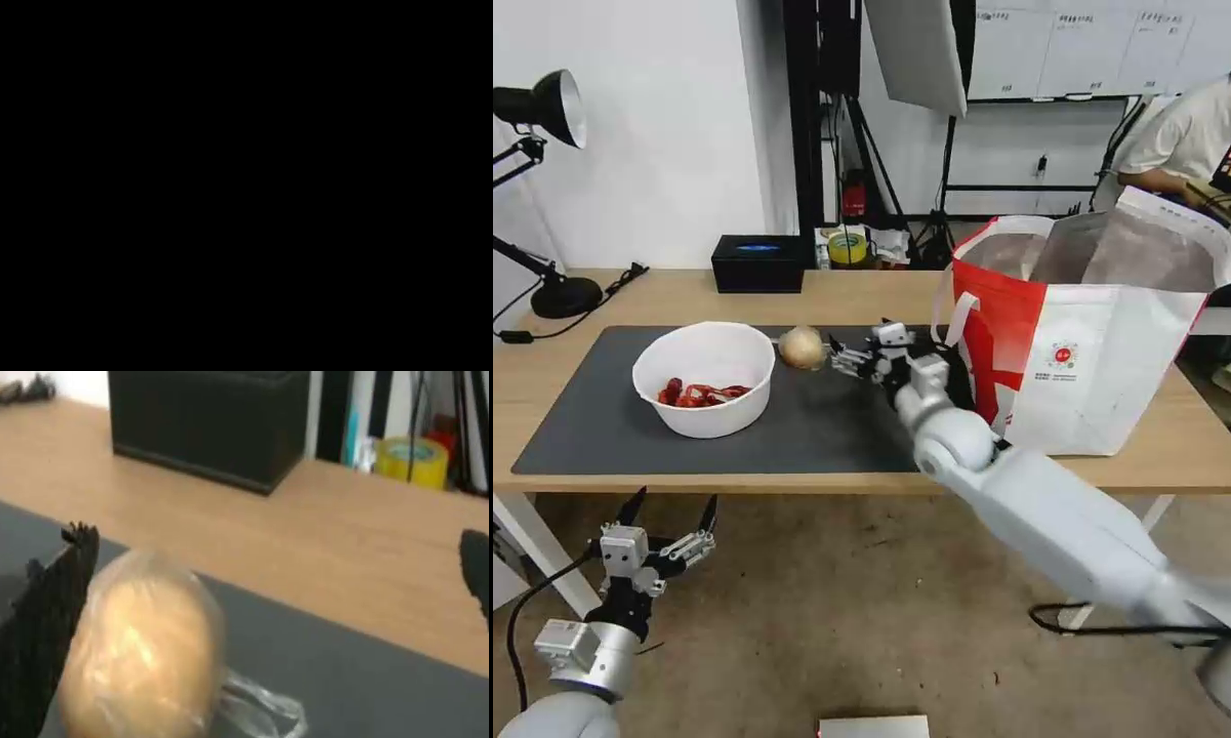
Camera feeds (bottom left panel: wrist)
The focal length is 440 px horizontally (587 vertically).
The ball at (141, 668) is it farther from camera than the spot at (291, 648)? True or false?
False.
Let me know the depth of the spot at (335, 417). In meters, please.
It's roughly 0.659 meters from the lens.
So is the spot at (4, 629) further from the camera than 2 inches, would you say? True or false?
True.
